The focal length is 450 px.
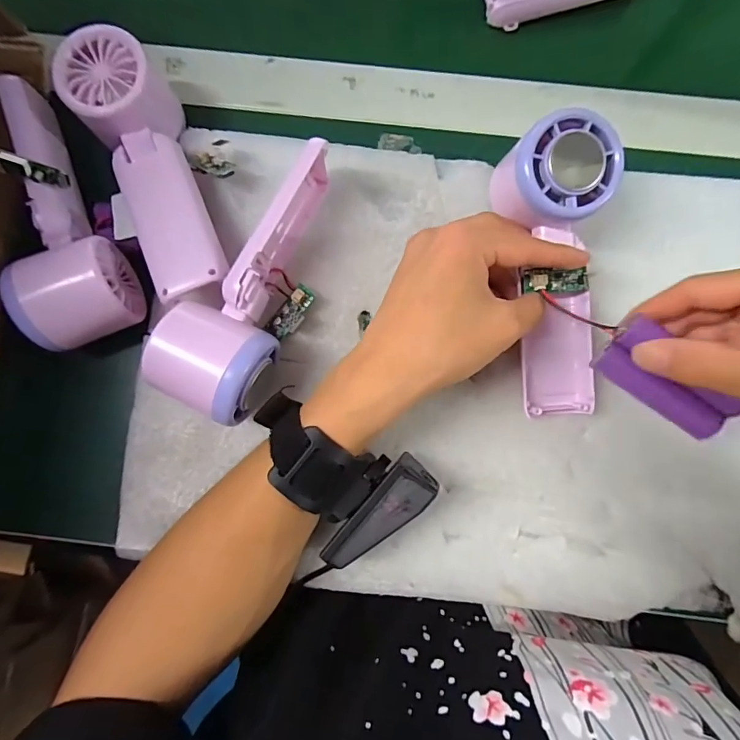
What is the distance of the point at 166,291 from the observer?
9.66 inches

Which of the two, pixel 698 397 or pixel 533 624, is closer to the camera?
pixel 698 397

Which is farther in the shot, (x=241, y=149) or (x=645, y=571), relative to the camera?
(x=241, y=149)

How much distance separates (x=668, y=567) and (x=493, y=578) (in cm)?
10.6

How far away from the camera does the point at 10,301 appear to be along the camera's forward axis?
0.787 ft

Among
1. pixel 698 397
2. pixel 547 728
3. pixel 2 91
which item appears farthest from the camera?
pixel 2 91

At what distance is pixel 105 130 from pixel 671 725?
0.41 meters

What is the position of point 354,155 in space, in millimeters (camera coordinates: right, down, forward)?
(-10, -142, 295)

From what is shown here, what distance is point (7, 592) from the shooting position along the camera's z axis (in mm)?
597

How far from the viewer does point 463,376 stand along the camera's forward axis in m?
0.23

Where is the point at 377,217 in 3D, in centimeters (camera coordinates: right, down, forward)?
(0.5, -10.0, 29.2)

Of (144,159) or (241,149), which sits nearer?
(144,159)

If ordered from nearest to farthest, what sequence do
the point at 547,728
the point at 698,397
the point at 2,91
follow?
1. the point at 547,728
2. the point at 698,397
3. the point at 2,91

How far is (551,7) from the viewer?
0.31 metres

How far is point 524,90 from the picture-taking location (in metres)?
0.31

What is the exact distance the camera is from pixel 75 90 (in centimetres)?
25.4

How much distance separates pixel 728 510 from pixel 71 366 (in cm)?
46.0

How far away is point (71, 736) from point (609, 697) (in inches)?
9.70

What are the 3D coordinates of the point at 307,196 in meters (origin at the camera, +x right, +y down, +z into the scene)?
(-0.040, -0.111, 0.285)

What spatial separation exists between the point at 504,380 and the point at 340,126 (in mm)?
206

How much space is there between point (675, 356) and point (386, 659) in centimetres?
20.4

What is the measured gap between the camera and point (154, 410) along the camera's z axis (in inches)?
10.74

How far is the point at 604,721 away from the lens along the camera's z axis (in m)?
0.18
